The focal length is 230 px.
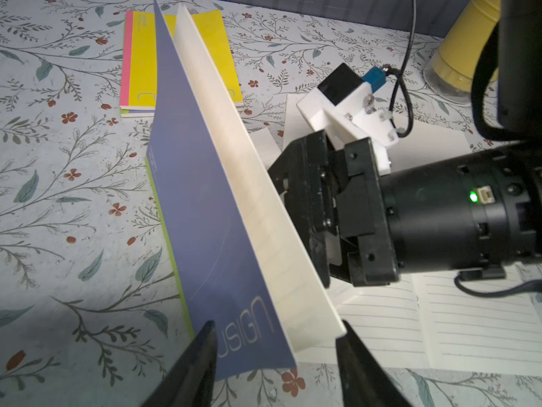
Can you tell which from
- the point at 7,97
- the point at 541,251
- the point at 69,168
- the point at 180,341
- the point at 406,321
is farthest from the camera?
the point at 7,97

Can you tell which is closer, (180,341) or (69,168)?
(180,341)

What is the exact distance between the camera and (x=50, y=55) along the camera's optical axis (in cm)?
31.2

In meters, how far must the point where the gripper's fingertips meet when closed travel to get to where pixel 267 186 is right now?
0.06

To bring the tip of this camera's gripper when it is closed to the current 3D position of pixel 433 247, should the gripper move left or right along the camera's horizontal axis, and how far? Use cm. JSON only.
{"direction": "right", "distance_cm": 7.2}

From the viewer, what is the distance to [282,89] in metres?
0.35

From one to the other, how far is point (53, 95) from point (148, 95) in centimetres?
11.0

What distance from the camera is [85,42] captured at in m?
0.33

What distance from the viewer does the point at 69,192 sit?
0.23 metres

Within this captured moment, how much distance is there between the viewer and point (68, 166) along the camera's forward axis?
24.1cm

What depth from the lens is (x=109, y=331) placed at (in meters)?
0.18

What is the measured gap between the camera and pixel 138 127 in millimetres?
279

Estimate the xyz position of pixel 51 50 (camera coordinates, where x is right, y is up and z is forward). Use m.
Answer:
(-0.298, 0.195, 0.316)

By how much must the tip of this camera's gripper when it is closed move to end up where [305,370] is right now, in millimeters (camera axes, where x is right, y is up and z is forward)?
(26, -78, 91)

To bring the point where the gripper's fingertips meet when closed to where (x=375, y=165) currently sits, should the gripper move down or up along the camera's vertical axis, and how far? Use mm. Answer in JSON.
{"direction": "up", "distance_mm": 67}

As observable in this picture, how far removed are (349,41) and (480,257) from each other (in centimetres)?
49.5

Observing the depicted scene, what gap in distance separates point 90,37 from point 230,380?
45.9 cm

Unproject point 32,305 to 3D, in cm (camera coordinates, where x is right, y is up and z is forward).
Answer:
(-18.6, -7.4, 18.2)

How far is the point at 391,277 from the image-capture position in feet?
0.31

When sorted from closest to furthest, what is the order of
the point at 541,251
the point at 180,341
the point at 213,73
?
1. the point at 541,251
2. the point at 213,73
3. the point at 180,341

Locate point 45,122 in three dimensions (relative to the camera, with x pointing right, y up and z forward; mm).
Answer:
(-252, 85, 261)

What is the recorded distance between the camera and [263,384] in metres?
0.18

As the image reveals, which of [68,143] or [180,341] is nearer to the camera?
[180,341]

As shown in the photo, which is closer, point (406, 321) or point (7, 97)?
point (406, 321)

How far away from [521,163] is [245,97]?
30.7cm

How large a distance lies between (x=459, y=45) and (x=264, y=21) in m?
0.34

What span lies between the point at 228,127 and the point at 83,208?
19.3 cm
